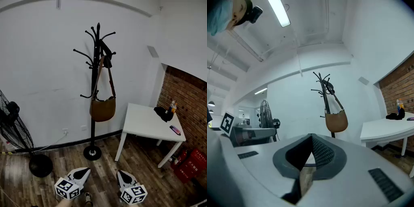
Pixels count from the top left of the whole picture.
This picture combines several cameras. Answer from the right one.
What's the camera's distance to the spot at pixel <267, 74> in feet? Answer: The camera is 5.1 feet from the spot at pixel <267, 74>.
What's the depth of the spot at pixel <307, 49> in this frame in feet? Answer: 4.7 feet or so.
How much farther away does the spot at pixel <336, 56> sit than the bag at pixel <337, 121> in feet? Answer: Roughly 1.9 feet farther from the camera.
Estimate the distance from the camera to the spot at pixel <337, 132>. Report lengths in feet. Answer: Somewhere near 3.3 feet.
